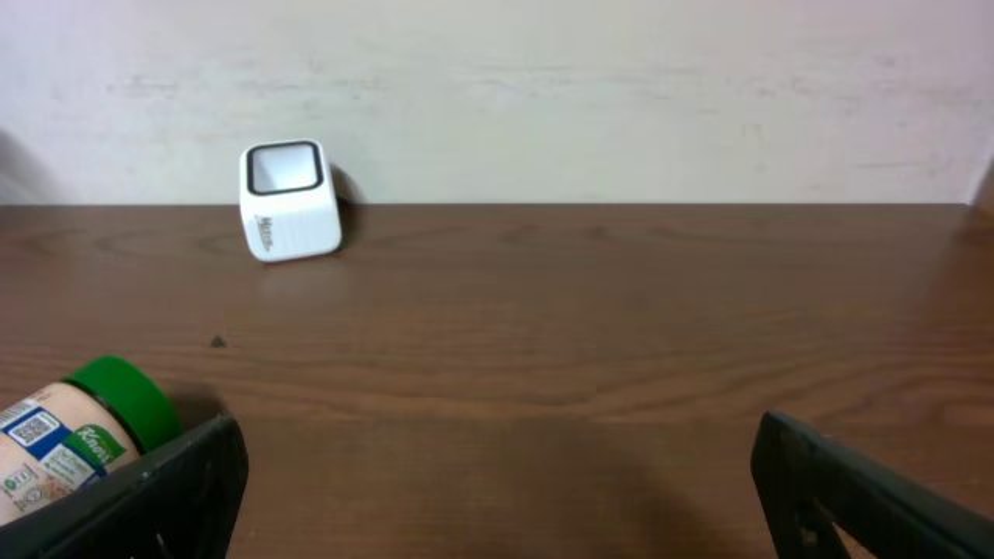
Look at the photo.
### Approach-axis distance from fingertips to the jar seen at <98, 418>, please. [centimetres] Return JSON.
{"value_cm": 11.9}

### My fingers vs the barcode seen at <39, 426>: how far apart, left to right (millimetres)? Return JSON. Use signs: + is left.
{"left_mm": 205}

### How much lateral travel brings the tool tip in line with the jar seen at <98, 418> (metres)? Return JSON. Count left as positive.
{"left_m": 0.192}

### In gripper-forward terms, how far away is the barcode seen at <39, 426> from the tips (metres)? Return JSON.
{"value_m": 0.104}

